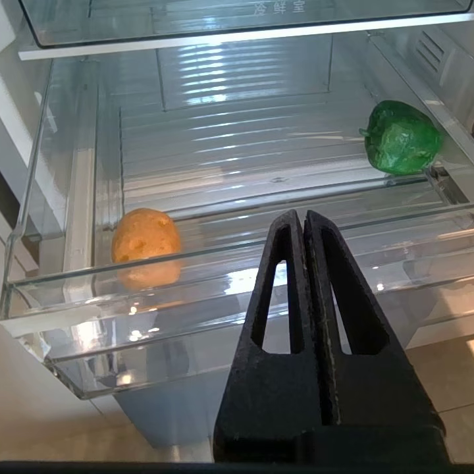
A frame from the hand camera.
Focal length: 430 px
Judging by the image, which way, down or up, should the rounded tan potato go to reach the glossy green bell pepper?
[A] up [B] down
A

Seen from the wrist camera, is moving the glossy green bell pepper toward the fridge drawer located at (x=212, y=274) a move to the right or to the left?
[A] right [B] left
B

Is the measured width of the glossy green bell pepper below 0.05 metres?
[A] No [B] Yes
A

right or left: where does the glossy green bell pepper have to go to get to the rounded tan potato?
[A] right [B] left
B

